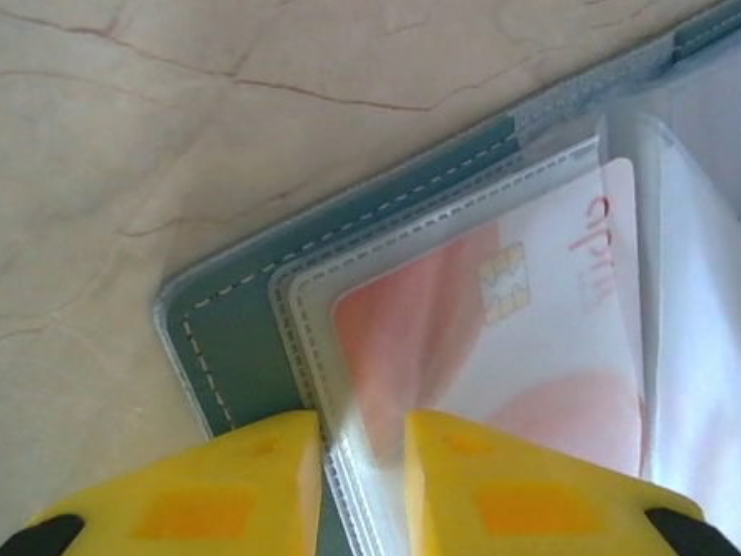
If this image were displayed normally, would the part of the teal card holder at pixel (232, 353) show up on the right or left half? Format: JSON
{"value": "left"}

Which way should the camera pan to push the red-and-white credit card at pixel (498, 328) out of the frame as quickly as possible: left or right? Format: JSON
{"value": "left"}

